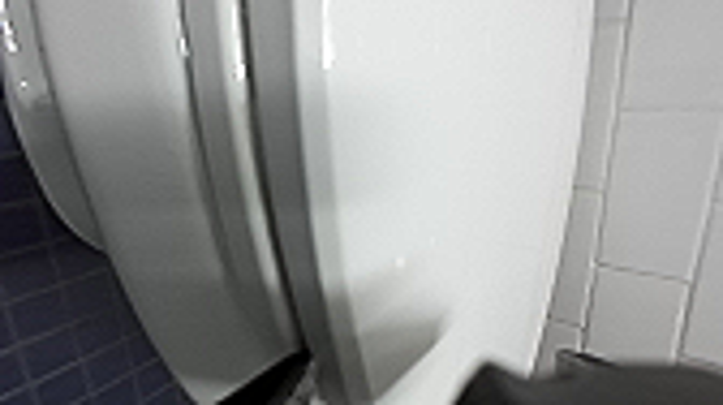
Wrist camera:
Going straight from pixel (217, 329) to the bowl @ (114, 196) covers 5.7 centimetres.
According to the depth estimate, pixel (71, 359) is 46.4 centimetres from the camera.
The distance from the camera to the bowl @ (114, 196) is 12.5 centimetres.
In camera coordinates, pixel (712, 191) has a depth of 33.6 centimetres.
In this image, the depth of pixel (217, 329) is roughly 13.8 centimetres.
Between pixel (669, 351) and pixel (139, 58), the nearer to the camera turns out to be pixel (139, 58).
